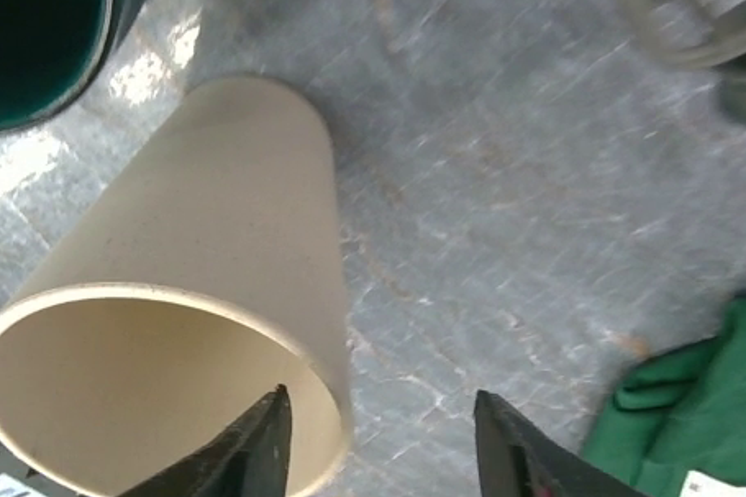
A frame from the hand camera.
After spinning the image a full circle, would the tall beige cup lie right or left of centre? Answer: Left
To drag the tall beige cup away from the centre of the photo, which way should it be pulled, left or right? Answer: Left
